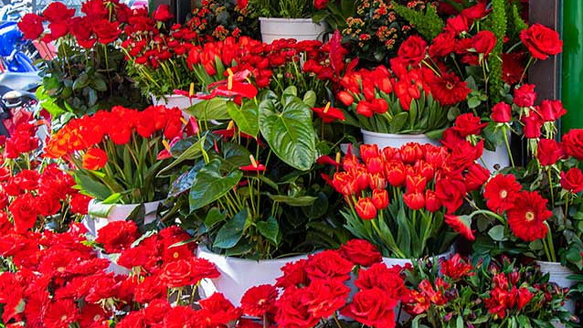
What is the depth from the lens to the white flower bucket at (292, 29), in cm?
385.4
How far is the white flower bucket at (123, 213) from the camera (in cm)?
332.2
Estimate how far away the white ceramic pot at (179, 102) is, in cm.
382.0
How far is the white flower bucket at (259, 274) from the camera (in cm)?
290.4
